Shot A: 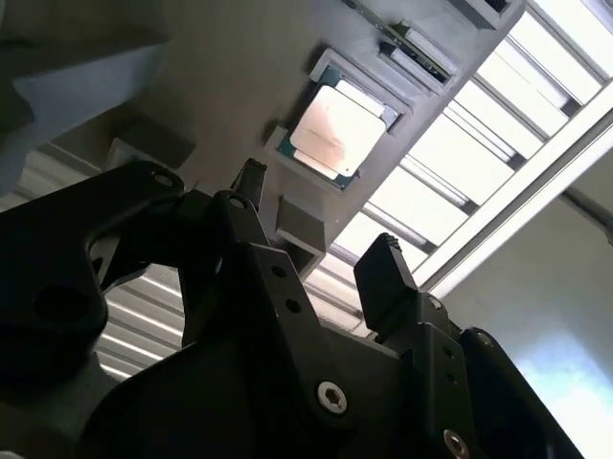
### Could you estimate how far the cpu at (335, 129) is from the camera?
204 mm

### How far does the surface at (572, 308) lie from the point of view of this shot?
1437 mm

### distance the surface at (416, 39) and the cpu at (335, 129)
58 mm

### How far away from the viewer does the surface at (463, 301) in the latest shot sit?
1420 mm

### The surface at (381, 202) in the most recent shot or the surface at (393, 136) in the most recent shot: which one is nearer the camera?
the surface at (393, 136) in the most recent shot

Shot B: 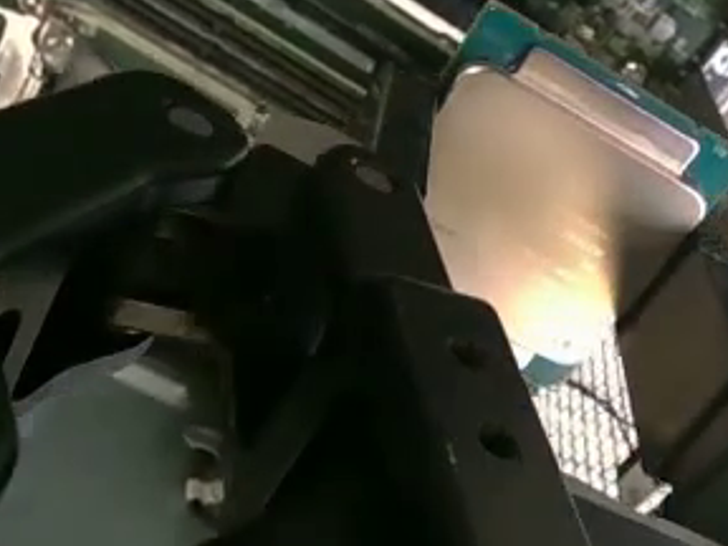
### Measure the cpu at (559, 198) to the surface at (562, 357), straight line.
29 mm

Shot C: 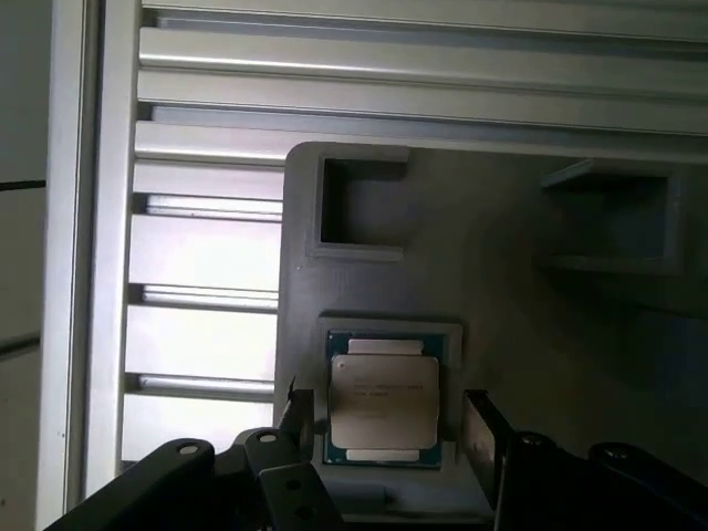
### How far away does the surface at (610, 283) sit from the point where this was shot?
183 mm

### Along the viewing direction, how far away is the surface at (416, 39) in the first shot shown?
172 mm

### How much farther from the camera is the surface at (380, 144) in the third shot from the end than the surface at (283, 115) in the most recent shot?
34 mm

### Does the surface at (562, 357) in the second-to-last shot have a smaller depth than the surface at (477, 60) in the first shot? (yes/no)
yes

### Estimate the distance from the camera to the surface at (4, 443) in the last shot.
1045 mm

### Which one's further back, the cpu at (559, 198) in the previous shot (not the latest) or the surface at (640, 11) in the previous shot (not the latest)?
the surface at (640, 11) in the previous shot (not the latest)

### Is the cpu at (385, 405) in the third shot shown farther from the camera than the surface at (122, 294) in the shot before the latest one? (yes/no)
yes

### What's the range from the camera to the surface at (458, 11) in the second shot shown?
253 mm

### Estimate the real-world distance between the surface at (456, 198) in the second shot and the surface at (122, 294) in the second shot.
54 mm

